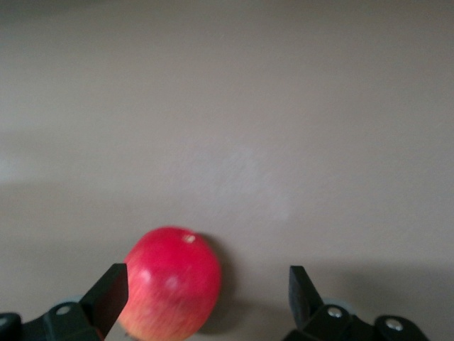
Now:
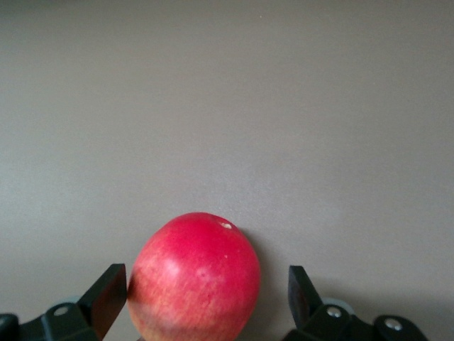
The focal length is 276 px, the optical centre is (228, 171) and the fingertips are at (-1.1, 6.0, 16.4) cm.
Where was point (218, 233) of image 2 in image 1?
[183, 247]
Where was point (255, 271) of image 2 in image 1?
[215, 273]
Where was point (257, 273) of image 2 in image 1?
[216, 275]
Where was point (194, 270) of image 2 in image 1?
[165, 281]
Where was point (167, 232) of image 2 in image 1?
[143, 250]
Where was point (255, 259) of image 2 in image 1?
[215, 263]
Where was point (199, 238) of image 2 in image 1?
[168, 253]
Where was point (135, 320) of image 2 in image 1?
[124, 321]
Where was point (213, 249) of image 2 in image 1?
[179, 262]
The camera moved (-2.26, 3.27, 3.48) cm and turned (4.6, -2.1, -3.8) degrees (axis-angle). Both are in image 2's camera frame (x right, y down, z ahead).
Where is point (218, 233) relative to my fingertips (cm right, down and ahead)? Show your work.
Match in image 1: (183, 247)
Lens distortion: small
With the camera's turn undone = (183, 247) rotated by (-4.6, 2.1, 3.8) degrees = (187, 268)
Disparity in y = 268 - 233 = 35 px
Pixels from centre = 268 - 171 = 97 px
Depth = (focal length * move down - pixels from centre * move ahead) / disparity = (276 * 3.27 - 97 * 3.48) / 35 = (902.52 - 337.56) / 35 = 564.96 / 35 = 16.1 cm
Right of the camera = (x - centre x) * depth / focal length = (218 - 228) * 16.1 / 276 = -0.6 cm
Down from the camera = (y - centre y) * depth / focal length = (233 - 171) * 16.1 / 276 = 3.6 cm
Offset = (right, down, depth) - fingertips = (-0.6, 3.6, 16.1) - (-1.1, 6.0, 16.4) = (0.5, -2.4, -0.3) cm
Between the fingers? no
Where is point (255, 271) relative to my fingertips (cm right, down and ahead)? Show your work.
Match in image 1: (215, 273)
Lens distortion: small
With the camera's turn undone = (215, 273) rotated by (-4.6, 2.1, 3.8) degrees = (217, 298)
Disparity in x = 217 - 255 = -38 px
Pixels from centre = 217 - 228 = -11 px
Depth = (focal length * move right - pixels from centre * move ahead) / disparity = (276 * (-2.26) - (-11) * 3.48) / (-38) = (-623.76 - (-38.28)) / (-38) = -585.48 / (-38) = 15.4 cm
Right of the camera = (x - centre x) * depth / focal length = (255 - 228) * 15.4 / 276 = 1.5 cm
Down from the camera = (y - centre y) * depth / focal length = (271 - 171) * 15.4 / 276 = 5.6 cm
Offset = (right, down, depth) - fingertips = (1.5, 5.6, 15.4) - (-1.1, 6.0, 16.4) = (2.6, -0.4, -1.0) cm
Between the fingers? maybe
